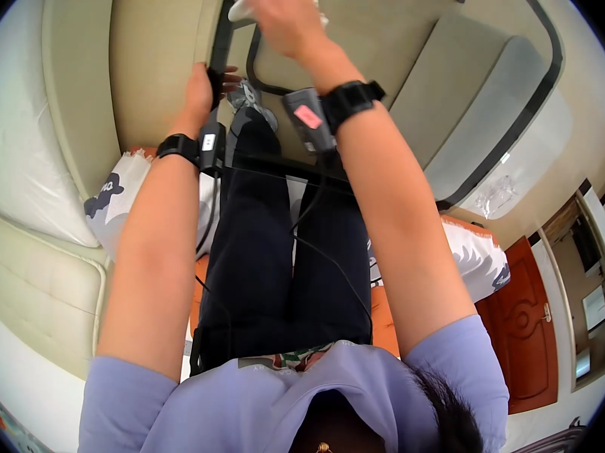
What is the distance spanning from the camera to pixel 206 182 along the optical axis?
68.4 cm

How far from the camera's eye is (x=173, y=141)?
240 millimetres

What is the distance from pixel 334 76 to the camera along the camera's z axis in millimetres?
194

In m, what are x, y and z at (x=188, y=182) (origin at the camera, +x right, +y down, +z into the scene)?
(-0.130, -0.050, 0.239)

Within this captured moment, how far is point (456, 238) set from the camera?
3.582 feet

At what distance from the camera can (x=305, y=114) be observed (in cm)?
20.5

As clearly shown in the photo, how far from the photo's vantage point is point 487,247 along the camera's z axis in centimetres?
112.0

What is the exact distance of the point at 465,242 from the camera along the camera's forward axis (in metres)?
1.091

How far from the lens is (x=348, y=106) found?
20.1cm

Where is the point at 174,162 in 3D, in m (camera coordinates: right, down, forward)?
(-0.145, -0.074, 0.228)

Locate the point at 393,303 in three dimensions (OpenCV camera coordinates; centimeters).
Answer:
(9.0, 7.6, 20.7)

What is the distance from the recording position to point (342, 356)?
17.4cm
